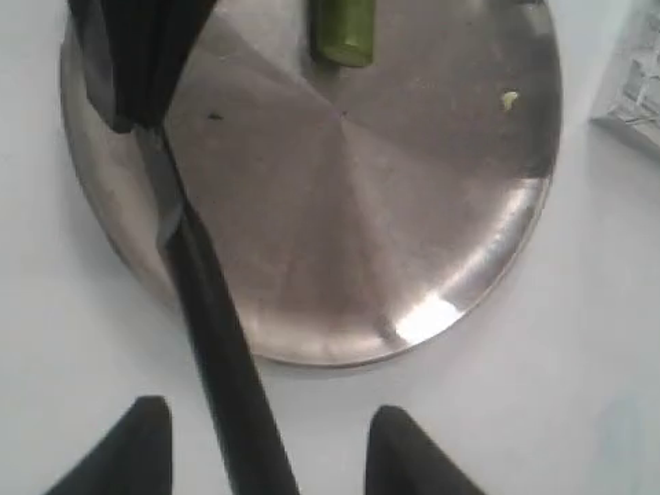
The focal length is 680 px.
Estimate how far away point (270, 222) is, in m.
0.323
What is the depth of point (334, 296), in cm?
33.6
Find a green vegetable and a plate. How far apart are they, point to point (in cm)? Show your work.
Green vegetable: at (341, 29), depth ≈ 30.7 cm
Plate: at (366, 179), depth ≈ 33.6 cm
Difference in the image plane ≈ 6.4 cm
Depth difference = 33.6 − 30.7 = 2.9 cm
Straight-line distance = √(difference in the image plane² + depth difference²) = √(6.4² + 2.9²) = 7.0 cm
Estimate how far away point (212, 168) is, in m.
0.314
